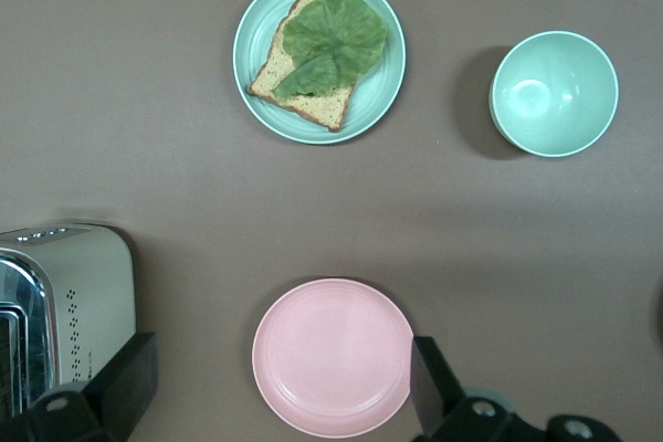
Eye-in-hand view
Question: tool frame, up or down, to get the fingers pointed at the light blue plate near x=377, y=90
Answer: Up.

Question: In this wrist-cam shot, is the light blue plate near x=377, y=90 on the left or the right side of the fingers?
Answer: Right.

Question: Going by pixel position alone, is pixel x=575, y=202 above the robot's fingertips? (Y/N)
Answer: Y.

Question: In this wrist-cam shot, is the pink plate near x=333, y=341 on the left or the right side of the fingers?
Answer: Right.

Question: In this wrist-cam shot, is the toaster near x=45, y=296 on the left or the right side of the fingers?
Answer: Left.

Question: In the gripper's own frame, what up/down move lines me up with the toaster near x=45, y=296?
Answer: 4.1 centimeters down.

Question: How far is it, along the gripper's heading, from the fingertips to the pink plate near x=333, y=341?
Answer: About 36.1 centimeters.

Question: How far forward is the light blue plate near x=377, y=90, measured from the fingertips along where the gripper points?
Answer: About 35.5 centimeters.

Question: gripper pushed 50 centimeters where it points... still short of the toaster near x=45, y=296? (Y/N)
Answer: N.

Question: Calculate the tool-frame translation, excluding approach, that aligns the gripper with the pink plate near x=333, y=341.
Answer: 3.5 centimeters to the right, 15.2 centimeters down.

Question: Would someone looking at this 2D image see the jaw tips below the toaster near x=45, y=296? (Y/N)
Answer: Y.

